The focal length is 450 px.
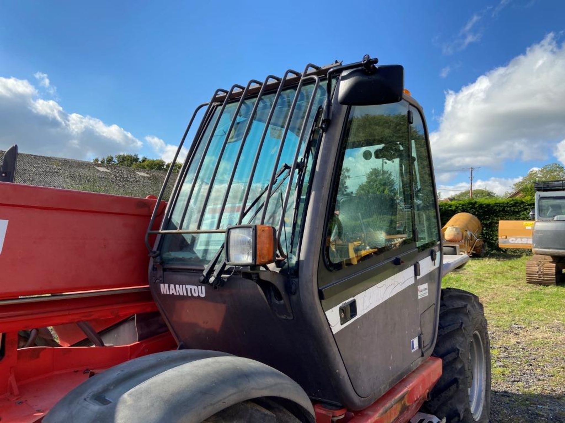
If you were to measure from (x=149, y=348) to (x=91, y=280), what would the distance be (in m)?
0.58

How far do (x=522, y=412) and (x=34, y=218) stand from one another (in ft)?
13.9

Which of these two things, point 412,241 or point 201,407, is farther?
point 412,241

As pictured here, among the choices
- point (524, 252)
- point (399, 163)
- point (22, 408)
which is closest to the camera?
point (22, 408)

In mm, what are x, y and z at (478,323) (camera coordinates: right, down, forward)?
(1486, 856, 3428)

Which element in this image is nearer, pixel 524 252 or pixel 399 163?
pixel 399 163

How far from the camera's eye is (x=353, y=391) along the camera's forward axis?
2074mm

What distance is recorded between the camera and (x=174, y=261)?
7.36ft

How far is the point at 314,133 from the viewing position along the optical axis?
2.06m

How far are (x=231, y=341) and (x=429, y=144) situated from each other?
1863 mm

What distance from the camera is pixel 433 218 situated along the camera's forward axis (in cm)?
307

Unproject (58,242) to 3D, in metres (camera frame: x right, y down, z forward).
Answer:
(-0.97, 0.13, 1.94)

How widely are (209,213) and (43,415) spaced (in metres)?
1.10

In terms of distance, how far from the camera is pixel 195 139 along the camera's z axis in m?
2.62

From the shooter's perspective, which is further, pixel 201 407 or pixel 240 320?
pixel 240 320

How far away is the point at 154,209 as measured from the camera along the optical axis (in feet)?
7.97

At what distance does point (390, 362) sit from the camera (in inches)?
94.5

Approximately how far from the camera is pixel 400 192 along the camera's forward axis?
2652 mm

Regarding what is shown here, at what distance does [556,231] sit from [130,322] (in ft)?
36.5

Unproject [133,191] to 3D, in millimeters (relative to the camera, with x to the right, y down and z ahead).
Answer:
(-6314, -856, 19141)

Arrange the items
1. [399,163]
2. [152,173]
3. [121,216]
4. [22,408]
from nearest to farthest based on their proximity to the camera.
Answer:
[22,408] < [121,216] < [399,163] < [152,173]

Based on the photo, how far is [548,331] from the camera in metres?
6.70

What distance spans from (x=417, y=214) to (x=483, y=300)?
7392 mm
